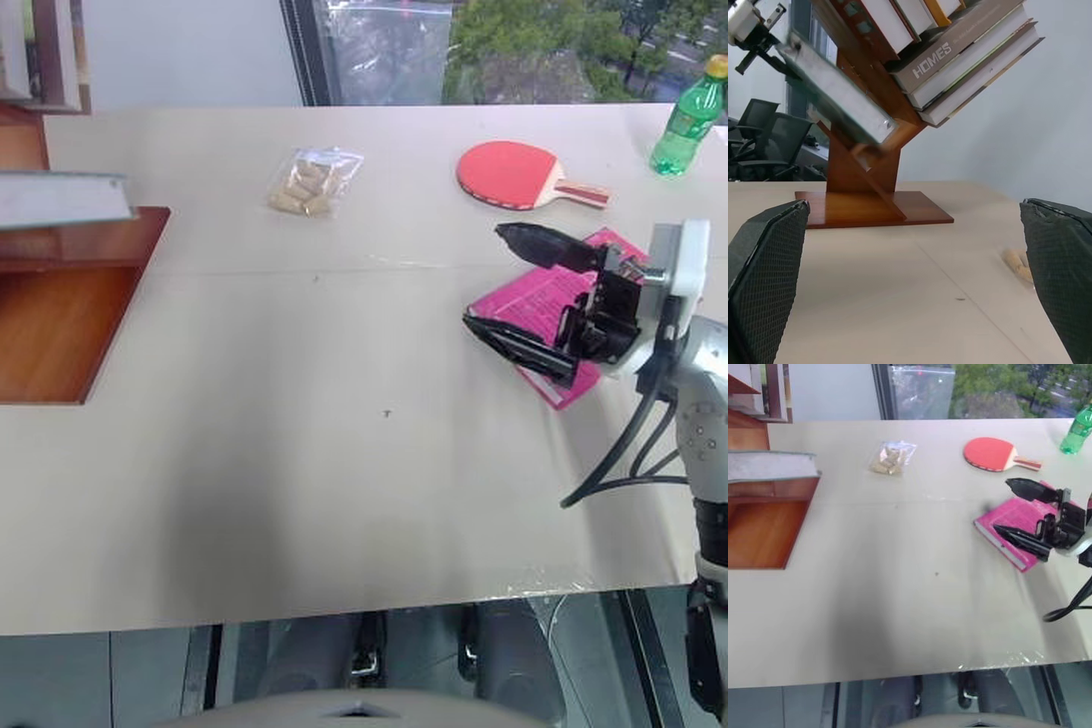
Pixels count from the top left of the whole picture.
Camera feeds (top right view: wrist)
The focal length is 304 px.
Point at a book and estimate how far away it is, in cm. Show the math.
Pixel: (838, 95)
Opposite edges: (779, 44), (884, 141)
Size in pixels = √((884 - 779)² + (141 - 44)²) = 143 px
Real size ≈ 16.2 cm
Distance = focal length · real size / size in pixels = 304 · 16.2 / 143 = 34.4 cm
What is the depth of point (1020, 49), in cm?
47.9
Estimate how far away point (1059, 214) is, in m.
0.079
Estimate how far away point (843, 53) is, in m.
0.567
